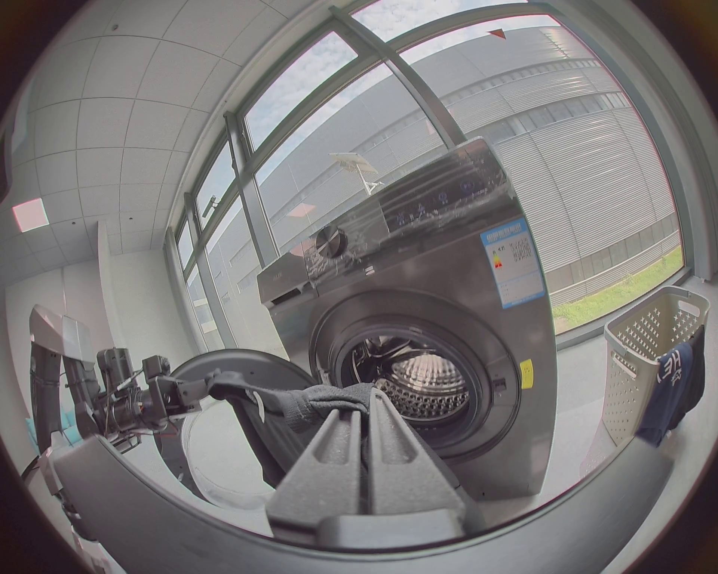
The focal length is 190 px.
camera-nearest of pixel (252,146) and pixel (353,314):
pixel (353,314)
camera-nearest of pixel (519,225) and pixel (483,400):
pixel (519,225)
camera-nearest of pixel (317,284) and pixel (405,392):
pixel (317,284)
